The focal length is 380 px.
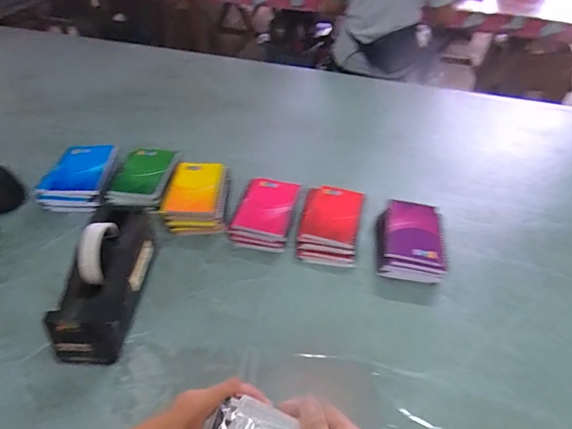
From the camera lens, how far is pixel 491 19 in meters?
1.871

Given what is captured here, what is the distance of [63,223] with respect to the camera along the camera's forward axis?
0.684 metres

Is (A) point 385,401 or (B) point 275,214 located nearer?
(A) point 385,401

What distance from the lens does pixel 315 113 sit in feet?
3.174

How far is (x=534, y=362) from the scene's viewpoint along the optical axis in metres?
0.522

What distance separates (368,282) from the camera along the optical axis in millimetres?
597

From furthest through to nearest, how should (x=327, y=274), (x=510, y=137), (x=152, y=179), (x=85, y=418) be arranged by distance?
(x=510, y=137) → (x=152, y=179) → (x=327, y=274) → (x=85, y=418)

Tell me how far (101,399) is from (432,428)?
398mm

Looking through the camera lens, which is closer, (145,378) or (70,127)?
(145,378)

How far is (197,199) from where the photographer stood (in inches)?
25.98

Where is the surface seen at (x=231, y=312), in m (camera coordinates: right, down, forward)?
(-0.078, 0.142, 0.556)

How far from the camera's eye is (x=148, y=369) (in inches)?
19.46

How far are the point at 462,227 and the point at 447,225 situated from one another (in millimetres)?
31

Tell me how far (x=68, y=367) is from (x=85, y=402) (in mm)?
53

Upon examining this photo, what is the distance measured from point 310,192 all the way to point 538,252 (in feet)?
1.377

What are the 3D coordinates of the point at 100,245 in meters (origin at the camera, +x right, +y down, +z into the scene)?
(-0.247, 0.041, 0.511)

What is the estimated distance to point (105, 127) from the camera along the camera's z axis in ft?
3.242

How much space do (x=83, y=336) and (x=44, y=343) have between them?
0.096 m

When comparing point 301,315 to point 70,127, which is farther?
point 70,127

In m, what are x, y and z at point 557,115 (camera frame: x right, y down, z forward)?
(0.767, -0.280, 1.086)

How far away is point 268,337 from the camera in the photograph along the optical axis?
0.528 m

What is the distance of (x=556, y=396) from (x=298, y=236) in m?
0.403

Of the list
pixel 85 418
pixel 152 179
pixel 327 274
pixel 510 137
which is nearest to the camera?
pixel 85 418
